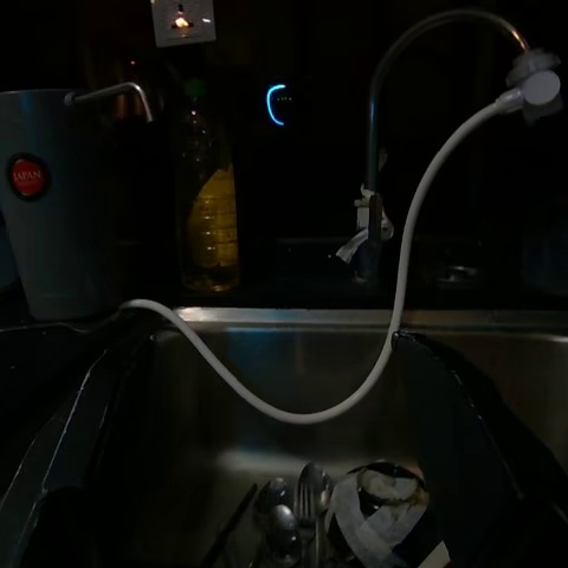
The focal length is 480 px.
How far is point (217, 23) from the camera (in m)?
0.602
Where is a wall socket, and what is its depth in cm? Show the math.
Location: (182, 23)
Opposite edges: (154, 24), (213, 19)
Span in pixels = sqrt((213 - 154)^2 + (24 - 19)^2) = 59 px
Actual span: about 7.8 cm
Depth = focal length * actual span / span in pixels = 480 * 7.8 / 59 = 63.5 cm
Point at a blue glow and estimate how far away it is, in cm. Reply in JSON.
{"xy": [277, 88], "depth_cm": 60.5}
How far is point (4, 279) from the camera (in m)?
0.641
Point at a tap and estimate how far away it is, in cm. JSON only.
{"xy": [369, 253], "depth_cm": 55.5}
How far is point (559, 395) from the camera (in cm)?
50.8
